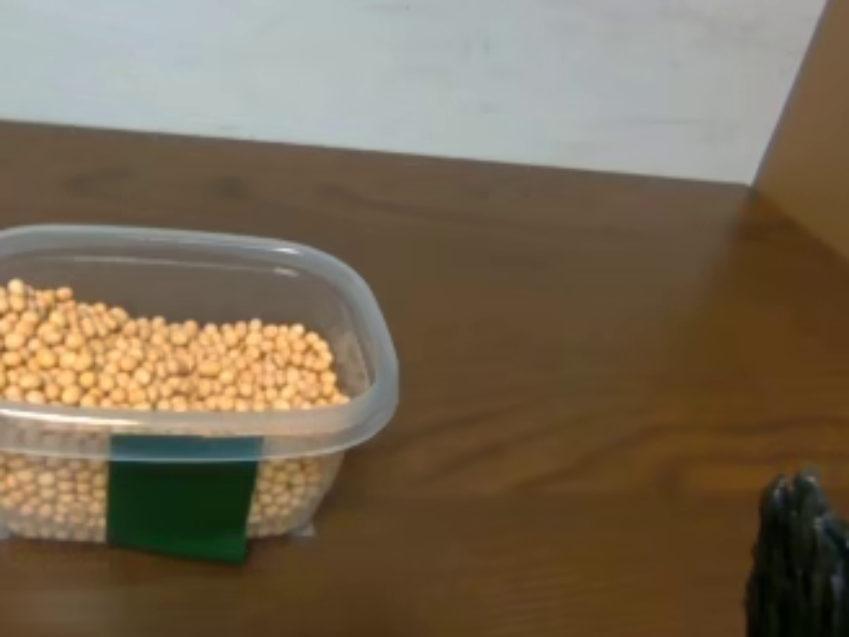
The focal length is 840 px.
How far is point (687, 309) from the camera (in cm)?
50.5
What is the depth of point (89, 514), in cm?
27.7
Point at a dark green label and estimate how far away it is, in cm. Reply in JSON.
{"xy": [177, 514], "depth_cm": 27.9}
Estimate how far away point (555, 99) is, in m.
0.64
